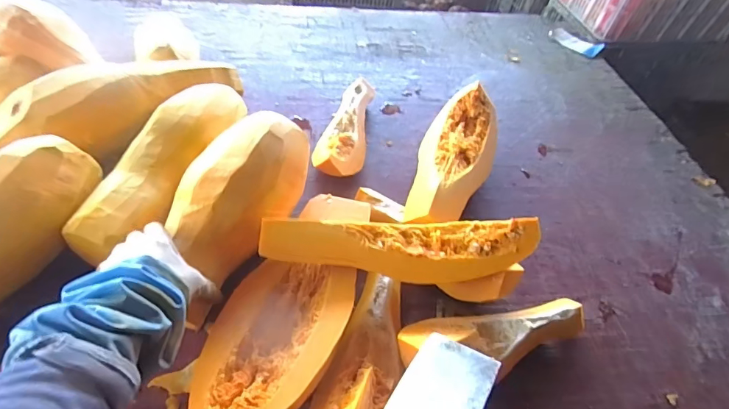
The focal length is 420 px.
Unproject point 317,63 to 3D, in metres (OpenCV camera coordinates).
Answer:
(-0.108, -0.326, 0.963)

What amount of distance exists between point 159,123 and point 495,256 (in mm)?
510

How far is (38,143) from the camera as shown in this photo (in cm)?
53.6

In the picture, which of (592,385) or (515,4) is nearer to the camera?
(592,385)

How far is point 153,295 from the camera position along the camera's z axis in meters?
0.388

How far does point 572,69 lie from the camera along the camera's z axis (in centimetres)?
103.7

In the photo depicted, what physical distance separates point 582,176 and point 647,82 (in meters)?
0.882

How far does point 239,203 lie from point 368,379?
0.872ft

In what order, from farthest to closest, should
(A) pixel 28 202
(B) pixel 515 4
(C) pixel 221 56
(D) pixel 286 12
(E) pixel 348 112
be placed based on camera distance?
1. (B) pixel 515 4
2. (D) pixel 286 12
3. (C) pixel 221 56
4. (E) pixel 348 112
5. (A) pixel 28 202

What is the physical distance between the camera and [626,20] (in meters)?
1.247

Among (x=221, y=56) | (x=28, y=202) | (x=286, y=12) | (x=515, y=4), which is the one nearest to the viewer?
(x=28, y=202)

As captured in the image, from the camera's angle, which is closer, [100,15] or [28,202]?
[28,202]

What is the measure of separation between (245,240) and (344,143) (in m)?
0.272

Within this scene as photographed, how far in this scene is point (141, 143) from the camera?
1.976 ft

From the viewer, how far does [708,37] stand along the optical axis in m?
1.327

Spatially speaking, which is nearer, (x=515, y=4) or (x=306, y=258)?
(x=306, y=258)

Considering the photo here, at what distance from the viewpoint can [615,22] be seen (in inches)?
49.32

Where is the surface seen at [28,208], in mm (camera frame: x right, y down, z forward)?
(-410, 5, 508)

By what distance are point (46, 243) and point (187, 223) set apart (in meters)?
0.191

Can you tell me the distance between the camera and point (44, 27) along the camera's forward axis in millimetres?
759

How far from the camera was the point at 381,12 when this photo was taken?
1.152 m

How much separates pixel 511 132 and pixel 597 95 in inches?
10.80

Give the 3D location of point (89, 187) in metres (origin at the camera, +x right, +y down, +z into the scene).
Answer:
(-0.372, -0.022, 0.564)
